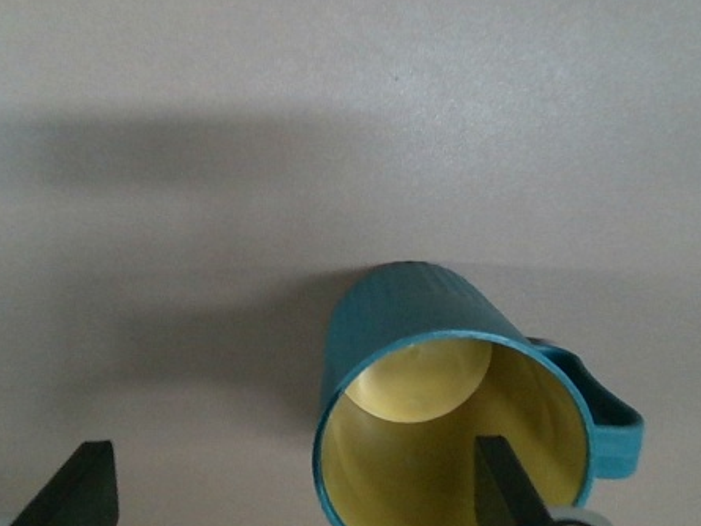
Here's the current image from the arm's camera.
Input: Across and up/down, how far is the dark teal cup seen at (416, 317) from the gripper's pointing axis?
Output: Right by 0.035 m; up by 0.028 m
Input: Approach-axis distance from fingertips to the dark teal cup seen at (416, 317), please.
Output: Around 0.028 m
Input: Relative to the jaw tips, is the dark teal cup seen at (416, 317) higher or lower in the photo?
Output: Higher
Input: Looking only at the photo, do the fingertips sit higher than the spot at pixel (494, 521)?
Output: Yes
